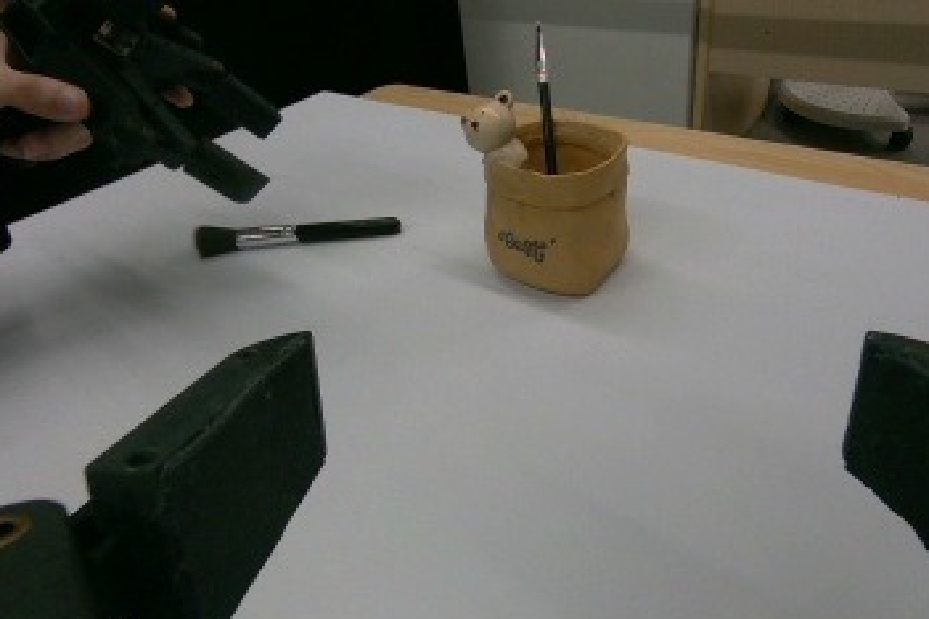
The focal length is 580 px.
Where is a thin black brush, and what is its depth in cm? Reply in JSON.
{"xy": [543, 88], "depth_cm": 33.0}
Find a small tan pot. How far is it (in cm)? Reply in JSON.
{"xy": [559, 207], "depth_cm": 29.1}
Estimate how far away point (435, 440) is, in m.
0.26
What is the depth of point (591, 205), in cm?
29.4
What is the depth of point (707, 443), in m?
0.24
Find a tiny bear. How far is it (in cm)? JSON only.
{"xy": [490, 130], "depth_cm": 29.0}
